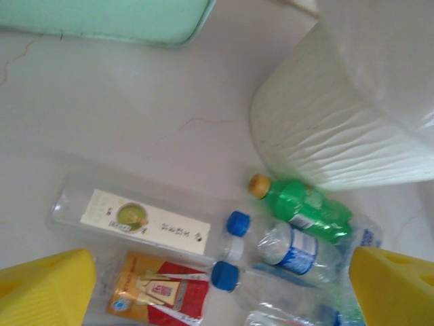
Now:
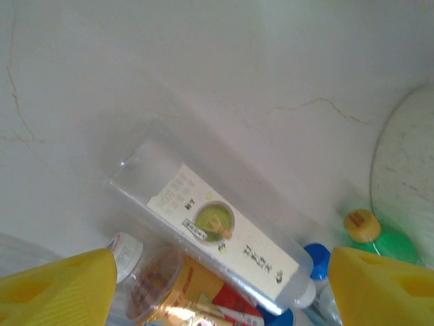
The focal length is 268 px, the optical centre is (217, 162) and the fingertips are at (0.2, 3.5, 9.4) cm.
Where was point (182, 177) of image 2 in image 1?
[97, 197]
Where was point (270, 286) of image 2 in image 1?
[194, 245]
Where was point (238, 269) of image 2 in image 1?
[163, 241]
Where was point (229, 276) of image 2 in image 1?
[158, 248]
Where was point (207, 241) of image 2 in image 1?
[132, 230]
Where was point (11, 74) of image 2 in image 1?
out of view
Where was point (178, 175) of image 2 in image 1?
[93, 196]
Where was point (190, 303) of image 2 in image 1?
[139, 277]
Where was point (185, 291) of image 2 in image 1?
[133, 270]
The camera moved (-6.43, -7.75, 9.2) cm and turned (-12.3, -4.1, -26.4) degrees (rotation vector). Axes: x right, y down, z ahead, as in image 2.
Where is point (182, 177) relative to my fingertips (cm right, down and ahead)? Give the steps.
In image 1: (97, 197)
Lens distortion: small
With the camera's turn undone = (97, 197) rotated by (12.3, 4.1, 26.4) degrees = (127, 89)
Disparity in y = 89 - 177 = -88 px
Pixels from centre = 89 - 162 = -73 px
Depth = (focal length · move down - pixels from centre · move ahead) / disparity = (268 · (-7.75) - (-73) · 9.2) / (-88) = (-2077 - (-671.6)) / (-88) = -1405.4 / (-88) = 16.0 cm
Right of the camera = (x - centre x) · depth / focal length = (182 - 217) · 16.0 / 268 = -2.1 cm
Down from the camera = (y - centre y) · depth / focal length = (177 - 162) · 16.0 / 268 = 0.9 cm
Offset = (right, down, depth) - fingertips = (-2.1, 0.9, 16.0) - (0.2, 3.5, 9.4) = (-2.3, -2.6, 6.6) cm
If I closed now, would that point be between the fingertips? no
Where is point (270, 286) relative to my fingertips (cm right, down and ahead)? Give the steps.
In image 1: (194, 245)
Lens distortion: small
With the camera's turn undone = (194, 245) rotated by (12.3, 4.1, 26.4) degrees = (193, 173)
Disparity in y = 173 - 286 = -113 px
Pixels from centre = 173 - 162 = 11 px
Depth = (focal length · move down - pixels from centre · move ahead) / disparity = (268 · (-7.75) - 11 · 9.2) / (-113) = (-2077 - 101.2) / (-113) = -2178.2 / (-113) = 19.3 cm
Right of the camera = (x - centre x) · depth / focal length = (270 - 217) · 19.3 / 268 = 3.8 cm
Down from the camera = (y - centre y) · depth / focal length = (286 - 162) · 19.3 / 268 = 8.9 cm
Offset = (right, down, depth) - fingertips = (3.8, 8.9, 19.3) - (0.2, 3.5, 9.4) = (3.6, 5.4, 9.9) cm
If I closed now, would that point be between the fingertips? no
